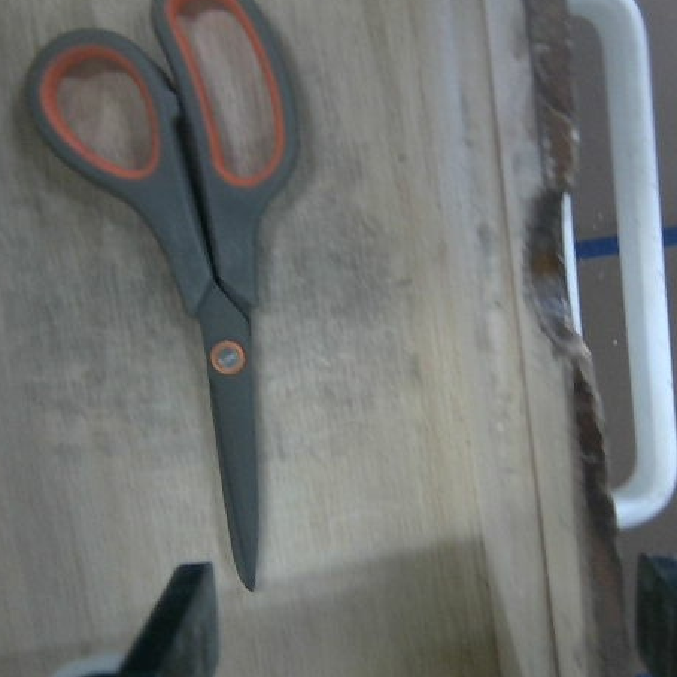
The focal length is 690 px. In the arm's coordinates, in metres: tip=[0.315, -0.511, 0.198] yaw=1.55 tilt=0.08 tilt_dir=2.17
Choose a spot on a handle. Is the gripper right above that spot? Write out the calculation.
Handle: pixel (597, 2)
Spot straight below the gripper: (391, 481)
Offset right in the picture ≈ 0.060 m
Offset up in the picture ≈ 0.146 m
Picture right, in the arm's axes = (cos(yaw), sin(yaw)) = (cos(1.55), sin(1.55)) = (0.021, 1.000)
Picture up, in the arm's axes = (-sin(yaw), cos(yaw)) = (-1.000, 0.021)
Move = offset right · picture right + offset up · picture up = 0.060 · (0.021, 1.000) + 0.146 · (-1.000, 0.021) = (-0.145, 0.063) m
New position = tip + move = (0.315, -0.511) + (-0.145, 0.063) = (0.170, -0.448) m
Length of the move = √((-0.145)² + 0.063²) = 0.158 m
Lined up (within 0.02 m)? 0.158 ≥ 0.02, so no
